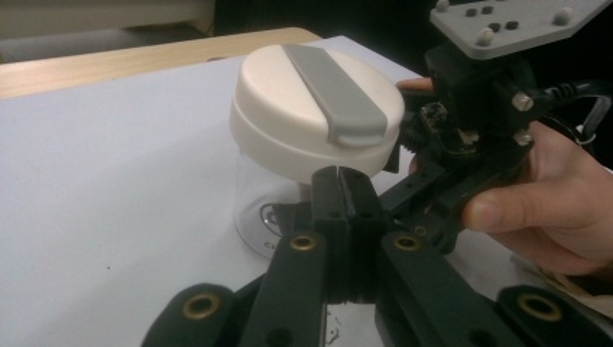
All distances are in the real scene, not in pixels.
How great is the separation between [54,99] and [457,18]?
0.313m

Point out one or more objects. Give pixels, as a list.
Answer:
- clear glass jar (253, 195)

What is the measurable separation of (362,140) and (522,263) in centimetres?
21.9

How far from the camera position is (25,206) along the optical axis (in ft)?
0.629

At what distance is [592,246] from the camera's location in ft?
0.496

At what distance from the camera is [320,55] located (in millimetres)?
167

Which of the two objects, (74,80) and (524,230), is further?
(74,80)

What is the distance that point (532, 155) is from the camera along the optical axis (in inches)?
6.58

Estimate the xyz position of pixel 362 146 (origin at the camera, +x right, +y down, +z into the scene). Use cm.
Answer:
(2.2, -1.1, 12.6)

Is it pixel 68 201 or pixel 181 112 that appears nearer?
pixel 68 201

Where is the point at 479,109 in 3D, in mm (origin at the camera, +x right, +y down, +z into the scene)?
(74, -28, 133)

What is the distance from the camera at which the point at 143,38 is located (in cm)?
184.0

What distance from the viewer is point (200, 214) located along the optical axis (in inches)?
8.52

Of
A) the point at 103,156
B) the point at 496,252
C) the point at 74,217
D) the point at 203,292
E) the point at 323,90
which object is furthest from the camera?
the point at 496,252

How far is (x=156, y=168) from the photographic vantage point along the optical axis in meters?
0.238

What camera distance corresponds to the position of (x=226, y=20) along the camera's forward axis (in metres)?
1.593

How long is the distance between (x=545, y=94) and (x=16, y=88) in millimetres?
416

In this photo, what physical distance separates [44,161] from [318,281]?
0.811 feet
